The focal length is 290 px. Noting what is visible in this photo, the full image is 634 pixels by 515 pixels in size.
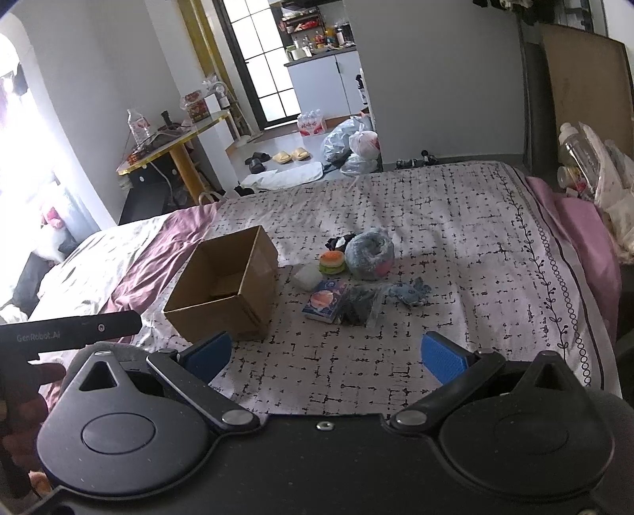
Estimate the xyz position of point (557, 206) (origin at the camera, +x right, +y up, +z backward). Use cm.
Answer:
(48.9, 11.7, -47.5)

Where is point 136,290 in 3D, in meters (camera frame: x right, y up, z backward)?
(-0.510, -0.077, -0.674)

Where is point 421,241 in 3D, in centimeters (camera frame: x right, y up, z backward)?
(17.5, 3.7, -52.3)

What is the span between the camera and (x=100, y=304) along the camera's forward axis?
27.18 inches

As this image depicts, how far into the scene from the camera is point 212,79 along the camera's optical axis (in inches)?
104.74

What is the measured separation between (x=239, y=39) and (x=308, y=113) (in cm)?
133.1

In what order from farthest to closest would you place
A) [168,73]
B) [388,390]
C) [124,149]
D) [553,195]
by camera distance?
[124,149]
[168,73]
[553,195]
[388,390]

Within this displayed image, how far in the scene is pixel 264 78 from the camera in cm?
280.0

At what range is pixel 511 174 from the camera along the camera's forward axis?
0.597m

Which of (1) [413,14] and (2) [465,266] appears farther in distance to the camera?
(1) [413,14]

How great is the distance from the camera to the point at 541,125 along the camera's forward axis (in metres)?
0.540

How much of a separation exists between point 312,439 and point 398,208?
613 mm

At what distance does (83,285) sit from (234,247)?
0.787 m

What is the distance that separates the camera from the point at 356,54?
6.917 ft

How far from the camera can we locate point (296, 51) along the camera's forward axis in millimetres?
2189

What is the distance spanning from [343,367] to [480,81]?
157.0 centimetres

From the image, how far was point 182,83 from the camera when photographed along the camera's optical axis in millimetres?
1470

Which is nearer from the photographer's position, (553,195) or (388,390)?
(388,390)

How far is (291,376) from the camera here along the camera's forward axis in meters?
0.384

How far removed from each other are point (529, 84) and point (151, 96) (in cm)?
201.0

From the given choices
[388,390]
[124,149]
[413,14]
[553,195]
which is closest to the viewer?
[388,390]

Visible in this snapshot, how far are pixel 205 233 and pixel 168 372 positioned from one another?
802mm

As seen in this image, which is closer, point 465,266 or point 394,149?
point 465,266
